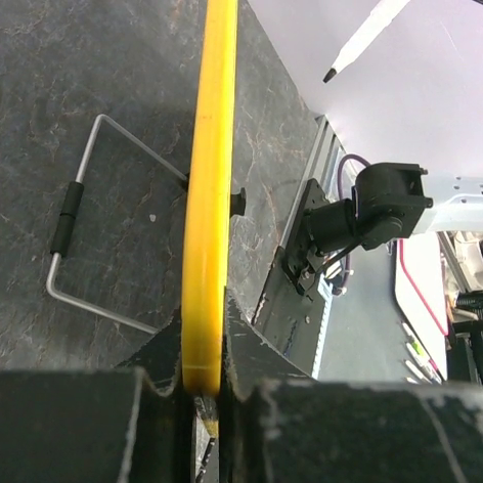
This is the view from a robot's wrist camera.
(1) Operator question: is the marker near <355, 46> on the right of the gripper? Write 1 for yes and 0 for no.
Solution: 1
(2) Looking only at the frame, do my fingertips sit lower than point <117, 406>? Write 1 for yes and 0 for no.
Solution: 0
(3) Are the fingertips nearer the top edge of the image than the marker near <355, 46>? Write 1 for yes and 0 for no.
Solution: 0
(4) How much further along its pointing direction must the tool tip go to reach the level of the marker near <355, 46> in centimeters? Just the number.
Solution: 11.3
